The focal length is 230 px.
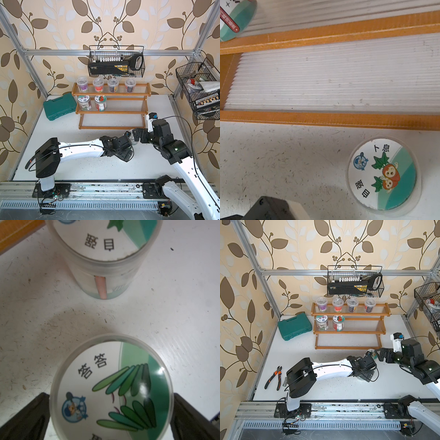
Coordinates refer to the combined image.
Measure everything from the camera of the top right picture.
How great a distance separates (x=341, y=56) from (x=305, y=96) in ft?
0.333

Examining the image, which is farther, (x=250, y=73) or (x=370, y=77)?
(x=250, y=73)

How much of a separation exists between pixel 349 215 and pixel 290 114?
0.204 meters

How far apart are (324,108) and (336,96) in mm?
31

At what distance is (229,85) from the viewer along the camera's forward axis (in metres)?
0.533

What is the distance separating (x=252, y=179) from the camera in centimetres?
40.9

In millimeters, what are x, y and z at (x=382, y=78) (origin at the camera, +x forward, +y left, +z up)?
(394, -93, 50)

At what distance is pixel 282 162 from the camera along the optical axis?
0.401 metres

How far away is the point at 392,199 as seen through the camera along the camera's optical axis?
8.91 inches

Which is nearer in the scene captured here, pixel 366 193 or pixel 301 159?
pixel 366 193

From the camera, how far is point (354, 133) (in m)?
0.370

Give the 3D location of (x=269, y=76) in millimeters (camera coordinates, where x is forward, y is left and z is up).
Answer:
(503, 131, 66)

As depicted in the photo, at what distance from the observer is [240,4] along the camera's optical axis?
306 millimetres

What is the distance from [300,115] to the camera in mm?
420

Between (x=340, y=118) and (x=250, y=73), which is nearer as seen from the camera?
(x=340, y=118)

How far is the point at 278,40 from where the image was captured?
28.4 centimetres

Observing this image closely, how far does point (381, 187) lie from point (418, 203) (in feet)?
0.308
